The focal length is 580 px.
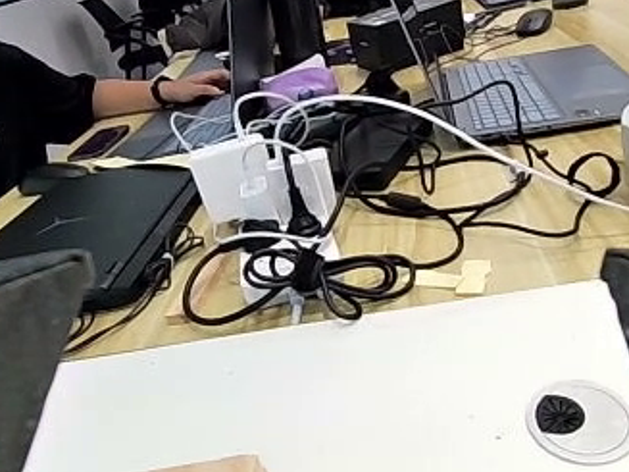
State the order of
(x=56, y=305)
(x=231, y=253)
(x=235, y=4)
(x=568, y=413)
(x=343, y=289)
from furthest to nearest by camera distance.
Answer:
(x=235, y=4) > (x=231, y=253) > (x=343, y=289) > (x=568, y=413) > (x=56, y=305)

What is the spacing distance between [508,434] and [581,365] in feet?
0.233

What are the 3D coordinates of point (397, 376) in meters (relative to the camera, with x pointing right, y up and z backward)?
(0.055, -0.093, -0.386)

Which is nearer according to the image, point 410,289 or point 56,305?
point 56,305

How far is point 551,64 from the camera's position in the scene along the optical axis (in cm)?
87.6

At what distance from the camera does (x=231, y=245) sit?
0.544 meters

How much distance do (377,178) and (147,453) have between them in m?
0.385

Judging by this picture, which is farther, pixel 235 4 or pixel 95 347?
pixel 235 4

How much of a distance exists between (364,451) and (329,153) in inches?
16.99

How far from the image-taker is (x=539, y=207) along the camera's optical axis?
54.2 centimetres

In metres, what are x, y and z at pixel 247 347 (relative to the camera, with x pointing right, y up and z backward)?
(-0.051, -0.086, -0.452)

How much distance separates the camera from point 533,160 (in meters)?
0.630

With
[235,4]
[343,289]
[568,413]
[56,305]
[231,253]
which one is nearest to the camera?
[56,305]

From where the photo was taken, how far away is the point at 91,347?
1.717ft

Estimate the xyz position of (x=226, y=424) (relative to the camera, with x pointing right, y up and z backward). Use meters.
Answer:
(-0.058, -0.124, -0.388)

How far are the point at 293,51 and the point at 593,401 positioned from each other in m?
0.887

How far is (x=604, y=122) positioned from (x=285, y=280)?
0.442 metres

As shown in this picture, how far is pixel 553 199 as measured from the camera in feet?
1.806

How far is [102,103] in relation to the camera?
125.8 centimetres

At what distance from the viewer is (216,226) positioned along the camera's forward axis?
26.88 inches

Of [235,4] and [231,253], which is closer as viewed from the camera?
[231,253]

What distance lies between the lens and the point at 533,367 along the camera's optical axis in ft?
1.196
